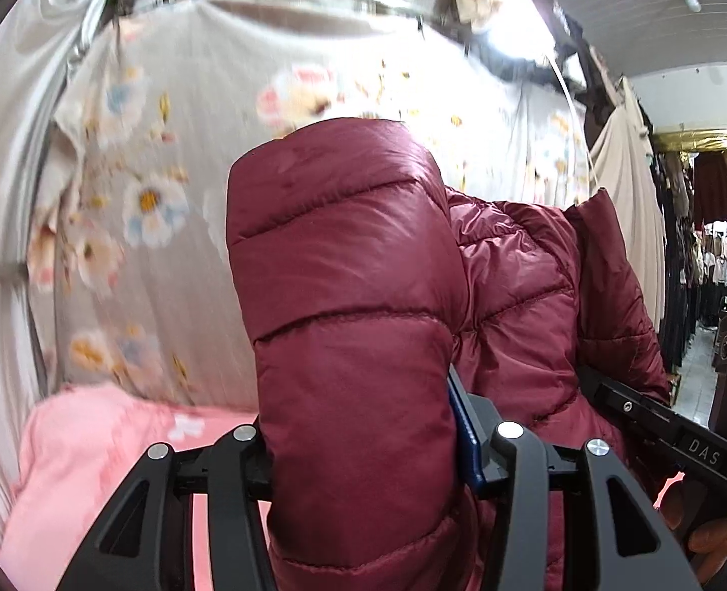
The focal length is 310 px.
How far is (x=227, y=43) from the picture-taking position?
47.6cm

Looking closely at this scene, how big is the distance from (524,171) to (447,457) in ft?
3.678

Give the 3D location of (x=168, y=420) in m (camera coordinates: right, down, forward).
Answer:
(-0.503, 0.322, 0.633)

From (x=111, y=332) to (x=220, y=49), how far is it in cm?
71.2

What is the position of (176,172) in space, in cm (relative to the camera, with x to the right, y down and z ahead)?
(-39.9, -25.7, 53.4)

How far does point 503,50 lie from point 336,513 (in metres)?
1.265

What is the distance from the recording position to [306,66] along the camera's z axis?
0.557 m

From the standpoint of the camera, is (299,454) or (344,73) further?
(344,73)

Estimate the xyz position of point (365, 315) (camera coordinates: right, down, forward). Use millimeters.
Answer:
(1, 6, 96)

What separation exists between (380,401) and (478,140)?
974mm

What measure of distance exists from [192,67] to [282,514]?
0.780 meters

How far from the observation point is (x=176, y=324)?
623 millimetres

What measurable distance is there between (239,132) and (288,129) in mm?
108

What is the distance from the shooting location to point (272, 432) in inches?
3.24

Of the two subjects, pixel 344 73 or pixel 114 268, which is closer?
pixel 114 268

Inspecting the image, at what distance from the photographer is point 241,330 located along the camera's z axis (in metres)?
0.669

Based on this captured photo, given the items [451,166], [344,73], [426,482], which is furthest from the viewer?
[451,166]

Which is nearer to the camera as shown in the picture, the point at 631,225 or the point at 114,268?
the point at 114,268

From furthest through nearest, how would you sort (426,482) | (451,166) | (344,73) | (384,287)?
1. (451,166)
2. (344,73)
3. (384,287)
4. (426,482)

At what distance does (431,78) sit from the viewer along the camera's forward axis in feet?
2.320

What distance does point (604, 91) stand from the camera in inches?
32.03

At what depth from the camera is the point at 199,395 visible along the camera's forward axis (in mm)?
715

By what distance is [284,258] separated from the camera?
0.343ft
